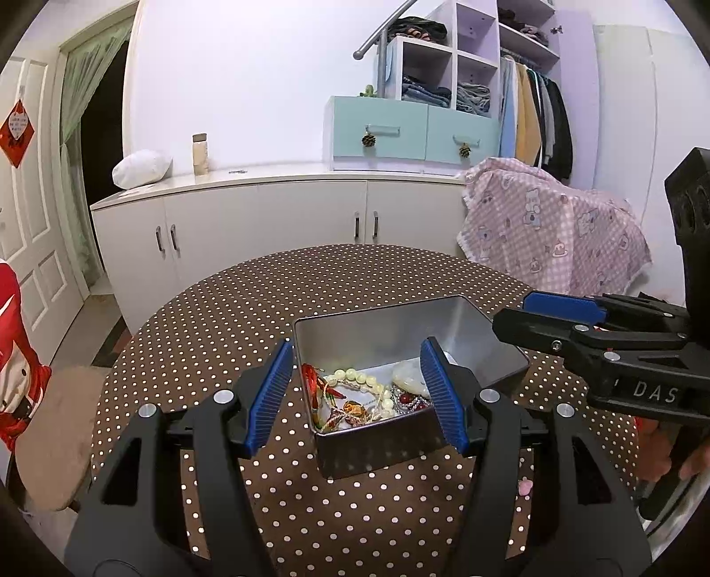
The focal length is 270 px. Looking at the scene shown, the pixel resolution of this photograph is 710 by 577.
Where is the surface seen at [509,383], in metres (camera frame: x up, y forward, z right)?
(-0.067, 0.141, 0.095)

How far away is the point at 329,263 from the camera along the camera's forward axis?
40.9 cm

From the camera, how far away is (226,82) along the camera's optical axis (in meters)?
0.97

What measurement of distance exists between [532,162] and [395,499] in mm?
1308

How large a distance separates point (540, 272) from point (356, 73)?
1.18 m

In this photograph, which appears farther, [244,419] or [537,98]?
[537,98]

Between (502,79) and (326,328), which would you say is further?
(502,79)

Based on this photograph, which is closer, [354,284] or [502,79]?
[354,284]

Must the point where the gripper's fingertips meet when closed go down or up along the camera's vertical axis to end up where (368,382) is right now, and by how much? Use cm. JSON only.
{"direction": "down", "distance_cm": 5.1}

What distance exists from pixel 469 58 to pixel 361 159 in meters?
0.69

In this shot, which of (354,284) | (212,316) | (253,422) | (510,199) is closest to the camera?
(253,422)

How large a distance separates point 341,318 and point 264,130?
4.124ft

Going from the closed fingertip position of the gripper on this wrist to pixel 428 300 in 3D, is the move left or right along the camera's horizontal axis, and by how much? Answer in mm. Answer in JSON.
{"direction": "right", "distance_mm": 56}

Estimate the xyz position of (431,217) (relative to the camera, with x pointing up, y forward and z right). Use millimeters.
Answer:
(217, 1011, 288)

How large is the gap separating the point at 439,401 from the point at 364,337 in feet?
0.40

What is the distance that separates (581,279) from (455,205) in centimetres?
56.3

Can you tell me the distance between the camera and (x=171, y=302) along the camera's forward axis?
0.29 meters

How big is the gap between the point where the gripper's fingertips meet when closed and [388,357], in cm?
10.6

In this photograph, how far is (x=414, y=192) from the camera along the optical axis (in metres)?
0.95

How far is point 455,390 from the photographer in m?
0.08

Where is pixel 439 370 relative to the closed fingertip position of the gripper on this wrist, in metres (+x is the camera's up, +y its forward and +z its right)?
(0.000, -0.038, 0.030)

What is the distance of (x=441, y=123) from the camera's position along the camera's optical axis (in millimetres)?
938

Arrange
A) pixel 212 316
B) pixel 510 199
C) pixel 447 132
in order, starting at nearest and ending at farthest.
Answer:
pixel 212 316 < pixel 510 199 < pixel 447 132

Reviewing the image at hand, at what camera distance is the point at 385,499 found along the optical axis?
0.411 ft

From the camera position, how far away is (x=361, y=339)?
0.679 feet

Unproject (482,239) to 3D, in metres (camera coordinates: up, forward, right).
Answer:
(0.138, 1.014, 0.504)

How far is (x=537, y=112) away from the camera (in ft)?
2.92
